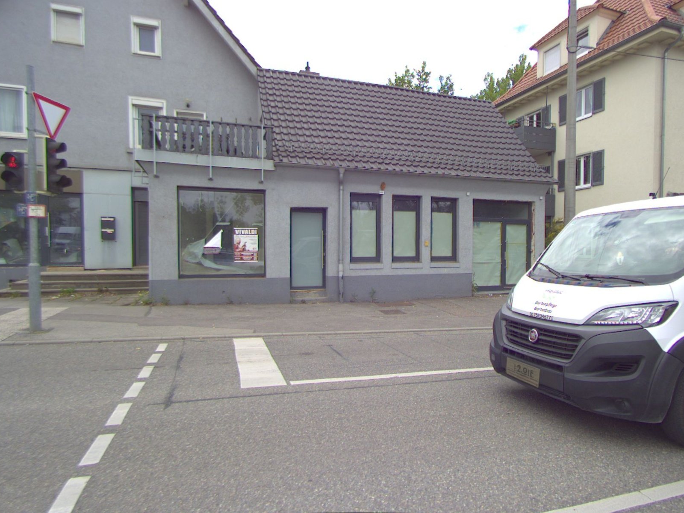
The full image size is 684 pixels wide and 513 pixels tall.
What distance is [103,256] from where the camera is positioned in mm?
13545

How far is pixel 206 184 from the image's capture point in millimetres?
10636

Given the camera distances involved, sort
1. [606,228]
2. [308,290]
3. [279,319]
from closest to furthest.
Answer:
1. [606,228]
2. [279,319]
3. [308,290]

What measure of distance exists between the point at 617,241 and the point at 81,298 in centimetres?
1075

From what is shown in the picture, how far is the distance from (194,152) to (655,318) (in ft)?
31.5

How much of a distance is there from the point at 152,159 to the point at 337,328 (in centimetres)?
591

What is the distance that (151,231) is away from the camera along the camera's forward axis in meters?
10.2

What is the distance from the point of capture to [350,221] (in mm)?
11874

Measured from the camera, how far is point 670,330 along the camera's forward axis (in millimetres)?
3161

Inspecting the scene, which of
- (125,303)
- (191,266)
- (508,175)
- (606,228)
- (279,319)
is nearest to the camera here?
(606,228)

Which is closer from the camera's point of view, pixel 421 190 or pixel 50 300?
pixel 50 300

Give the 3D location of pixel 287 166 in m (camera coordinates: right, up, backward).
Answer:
(-1.37, 2.22, -10.89)

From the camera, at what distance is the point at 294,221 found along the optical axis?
11483 mm

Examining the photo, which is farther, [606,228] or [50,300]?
[50,300]

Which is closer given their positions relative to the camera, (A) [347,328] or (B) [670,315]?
(B) [670,315]

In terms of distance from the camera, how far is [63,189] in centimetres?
1328

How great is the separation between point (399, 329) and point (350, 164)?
4993 mm

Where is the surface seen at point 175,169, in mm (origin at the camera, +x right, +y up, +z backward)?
(-3955, 1981, -10255)

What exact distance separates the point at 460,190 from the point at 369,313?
539 cm

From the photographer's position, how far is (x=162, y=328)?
7204 millimetres

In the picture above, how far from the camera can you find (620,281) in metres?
3.50

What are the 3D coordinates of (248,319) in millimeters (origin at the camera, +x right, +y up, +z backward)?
(-1849, -1192, -8442)

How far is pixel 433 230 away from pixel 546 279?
853 cm
